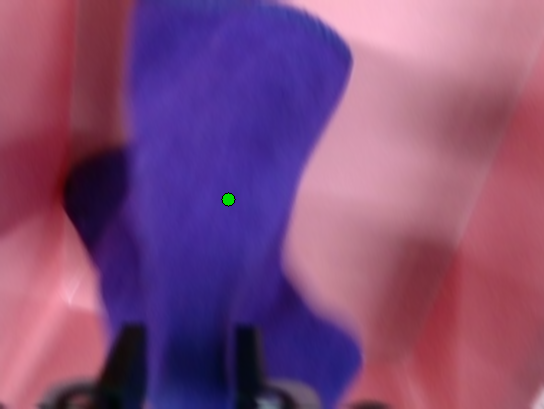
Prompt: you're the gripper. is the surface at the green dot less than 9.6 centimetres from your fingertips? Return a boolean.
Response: True

